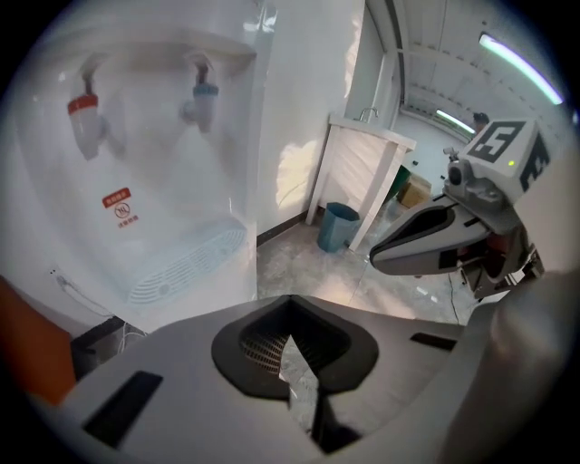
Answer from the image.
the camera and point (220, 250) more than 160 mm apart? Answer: yes
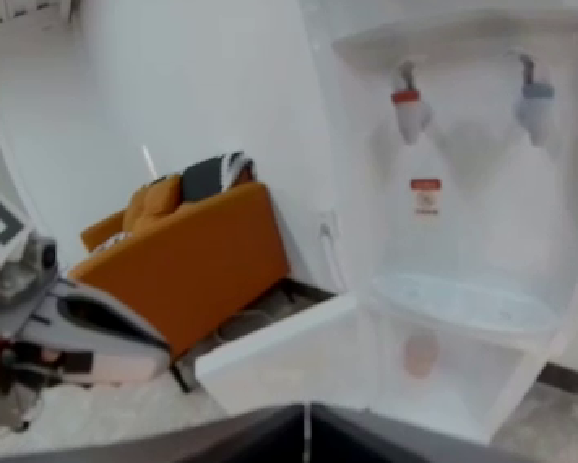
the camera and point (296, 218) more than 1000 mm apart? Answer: no
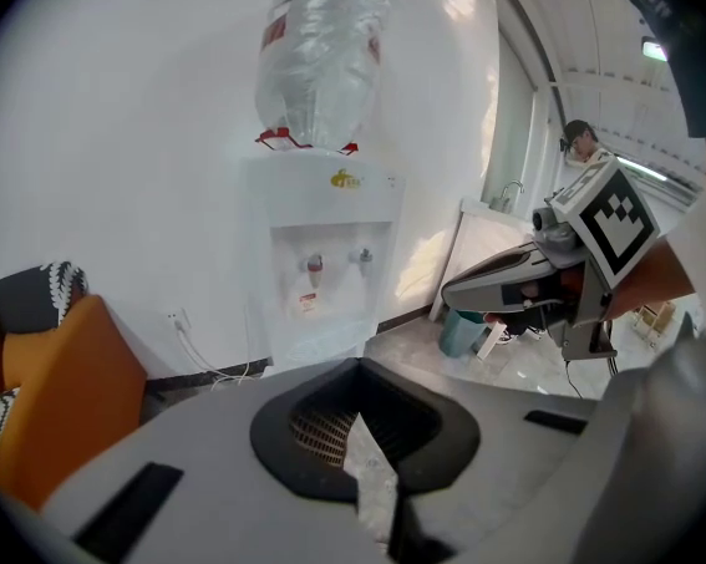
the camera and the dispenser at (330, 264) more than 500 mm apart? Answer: no
